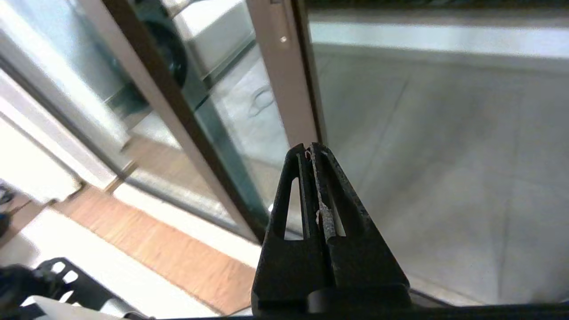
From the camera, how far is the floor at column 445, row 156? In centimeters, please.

~149.0 cm.

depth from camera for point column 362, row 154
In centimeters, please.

~163.0 cm.

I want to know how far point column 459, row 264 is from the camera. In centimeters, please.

~112.9 cm.

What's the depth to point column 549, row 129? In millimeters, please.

~1448 mm.

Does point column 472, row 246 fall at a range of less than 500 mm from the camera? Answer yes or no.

No.

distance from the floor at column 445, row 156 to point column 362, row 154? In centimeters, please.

~42.5 cm.

